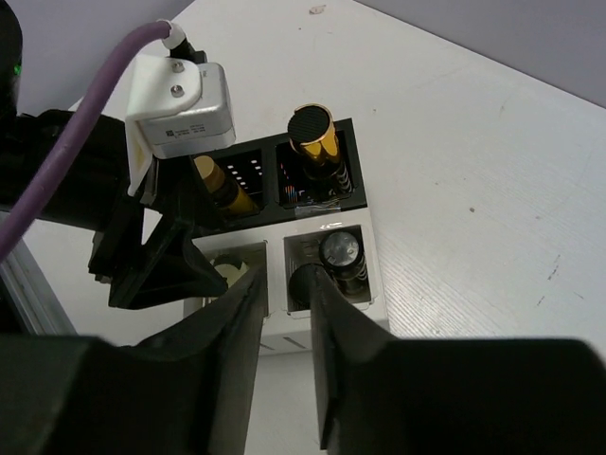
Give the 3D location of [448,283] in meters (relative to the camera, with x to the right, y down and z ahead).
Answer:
(0.169, 0.059, 0.430)

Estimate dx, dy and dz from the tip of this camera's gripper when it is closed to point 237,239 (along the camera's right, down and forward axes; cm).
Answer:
(-6.0, -1.0, 22.0)

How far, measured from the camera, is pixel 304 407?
0.415m

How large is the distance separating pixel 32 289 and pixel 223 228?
412 mm

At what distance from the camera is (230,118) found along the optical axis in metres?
0.185

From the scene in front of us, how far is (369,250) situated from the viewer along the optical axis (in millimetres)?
332

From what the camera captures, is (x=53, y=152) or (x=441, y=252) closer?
(x=53, y=152)

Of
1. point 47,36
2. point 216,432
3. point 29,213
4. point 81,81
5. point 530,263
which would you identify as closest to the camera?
point 216,432

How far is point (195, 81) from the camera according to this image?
0.567 ft

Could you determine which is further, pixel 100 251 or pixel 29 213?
pixel 100 251

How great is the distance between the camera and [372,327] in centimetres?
8.7

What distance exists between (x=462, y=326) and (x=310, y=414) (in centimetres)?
19.5

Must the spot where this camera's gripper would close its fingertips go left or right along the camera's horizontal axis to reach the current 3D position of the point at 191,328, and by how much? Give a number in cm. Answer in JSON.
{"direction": "left", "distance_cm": 1.9}

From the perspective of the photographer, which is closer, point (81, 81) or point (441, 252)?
point (441, 252)

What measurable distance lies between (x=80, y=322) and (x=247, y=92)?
1.456ft

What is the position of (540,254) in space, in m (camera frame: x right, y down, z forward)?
(0.270, 0.024, 0.419)

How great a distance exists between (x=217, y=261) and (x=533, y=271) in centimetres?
34.8

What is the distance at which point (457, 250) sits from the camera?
442mm

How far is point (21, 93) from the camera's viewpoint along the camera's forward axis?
693 millimetres

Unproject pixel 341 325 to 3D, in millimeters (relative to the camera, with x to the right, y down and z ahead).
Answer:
(9, 22, 87)

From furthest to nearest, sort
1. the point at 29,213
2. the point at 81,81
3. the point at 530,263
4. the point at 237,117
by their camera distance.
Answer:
the point at 81,81
the point at 237,117
the point at 530,263
the point at 29,213

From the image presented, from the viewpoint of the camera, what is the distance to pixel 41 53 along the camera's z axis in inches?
26.64

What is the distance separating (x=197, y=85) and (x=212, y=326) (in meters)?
0.129

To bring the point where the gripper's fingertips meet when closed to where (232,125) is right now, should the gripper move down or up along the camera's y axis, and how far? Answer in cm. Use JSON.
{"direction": "up", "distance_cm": 7.2}

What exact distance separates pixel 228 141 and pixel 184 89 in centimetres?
3.4

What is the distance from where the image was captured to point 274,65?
2.104 feet

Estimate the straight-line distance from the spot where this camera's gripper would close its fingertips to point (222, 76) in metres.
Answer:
0.103
